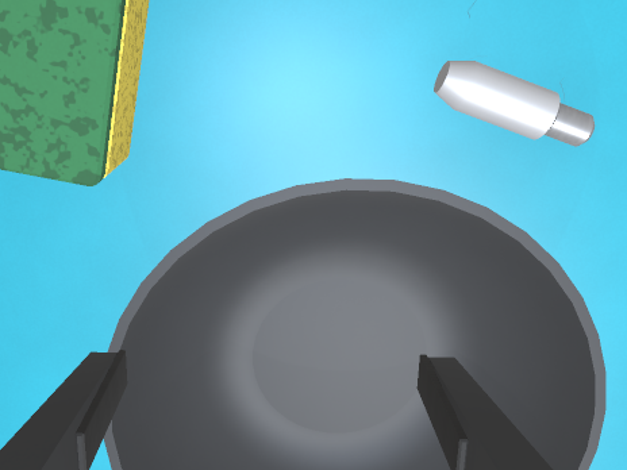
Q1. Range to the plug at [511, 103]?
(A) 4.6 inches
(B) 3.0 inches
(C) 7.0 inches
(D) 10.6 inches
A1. (C)

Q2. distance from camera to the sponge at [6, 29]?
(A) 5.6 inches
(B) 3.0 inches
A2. (A)

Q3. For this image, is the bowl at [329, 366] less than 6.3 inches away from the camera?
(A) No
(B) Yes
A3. (A)

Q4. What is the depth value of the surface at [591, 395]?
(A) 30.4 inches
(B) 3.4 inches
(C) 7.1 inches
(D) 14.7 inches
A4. (C)

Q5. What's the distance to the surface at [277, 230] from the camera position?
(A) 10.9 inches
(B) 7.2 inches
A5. (B)

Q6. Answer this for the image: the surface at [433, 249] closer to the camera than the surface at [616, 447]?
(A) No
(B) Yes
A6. (B)

